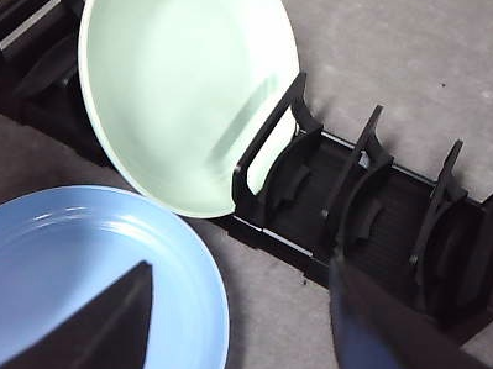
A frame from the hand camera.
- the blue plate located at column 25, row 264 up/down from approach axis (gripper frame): Down 0.141m.
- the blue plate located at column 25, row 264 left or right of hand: Left.
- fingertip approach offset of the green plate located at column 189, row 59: 0.297m.
